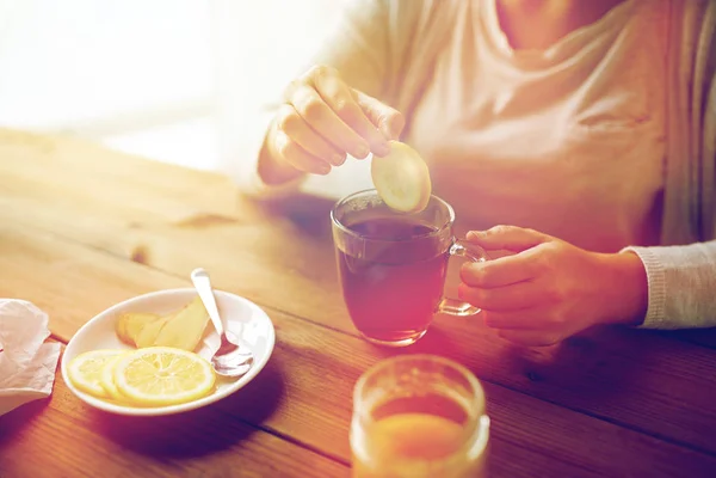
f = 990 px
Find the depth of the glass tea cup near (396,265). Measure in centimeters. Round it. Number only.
65
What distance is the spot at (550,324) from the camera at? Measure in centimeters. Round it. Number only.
67
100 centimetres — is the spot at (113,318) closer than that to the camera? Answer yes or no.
yes
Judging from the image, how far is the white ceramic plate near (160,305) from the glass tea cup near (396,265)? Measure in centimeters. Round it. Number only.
18
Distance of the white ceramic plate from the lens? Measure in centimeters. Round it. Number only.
72
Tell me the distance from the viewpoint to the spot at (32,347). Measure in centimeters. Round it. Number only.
66
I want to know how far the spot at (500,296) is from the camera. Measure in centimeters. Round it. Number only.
67
